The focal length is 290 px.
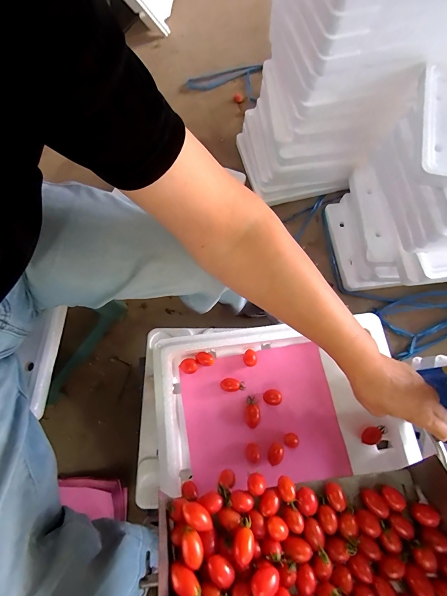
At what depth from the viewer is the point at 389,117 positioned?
0.64 m

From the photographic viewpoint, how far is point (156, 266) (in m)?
0.34

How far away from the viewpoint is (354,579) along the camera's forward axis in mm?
303

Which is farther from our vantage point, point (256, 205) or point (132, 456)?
point (132, 456)

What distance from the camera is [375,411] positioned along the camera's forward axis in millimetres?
361

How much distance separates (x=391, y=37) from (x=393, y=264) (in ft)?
1.42

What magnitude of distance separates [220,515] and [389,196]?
689mm

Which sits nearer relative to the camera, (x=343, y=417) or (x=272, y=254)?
(x=272, y=254)

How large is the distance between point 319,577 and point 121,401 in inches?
21.07

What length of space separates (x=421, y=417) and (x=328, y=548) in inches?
6.98

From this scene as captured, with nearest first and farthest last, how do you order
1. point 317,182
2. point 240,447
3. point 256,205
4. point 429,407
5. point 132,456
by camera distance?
point 256,205 → point 429,407 → point 240,447 → point 132,456 → point 317,182

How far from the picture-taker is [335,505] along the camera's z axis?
1.091ft

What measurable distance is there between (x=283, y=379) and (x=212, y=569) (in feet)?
0.80

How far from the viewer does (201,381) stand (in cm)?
46.0

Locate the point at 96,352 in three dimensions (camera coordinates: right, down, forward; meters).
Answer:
(-0.320, 0.137, 0.739)

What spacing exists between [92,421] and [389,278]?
799 mm

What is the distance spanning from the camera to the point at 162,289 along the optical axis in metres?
0.37

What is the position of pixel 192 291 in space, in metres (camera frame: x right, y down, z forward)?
(-0.039, -0.009, 0.368)

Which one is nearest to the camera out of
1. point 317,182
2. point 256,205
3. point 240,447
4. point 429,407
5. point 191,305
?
point 256,205

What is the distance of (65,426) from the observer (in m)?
0.69

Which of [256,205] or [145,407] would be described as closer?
[256,205]

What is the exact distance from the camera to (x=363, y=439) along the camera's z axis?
1.411ft

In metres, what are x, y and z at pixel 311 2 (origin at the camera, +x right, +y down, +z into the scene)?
(0.151, -0.511, 0.505)
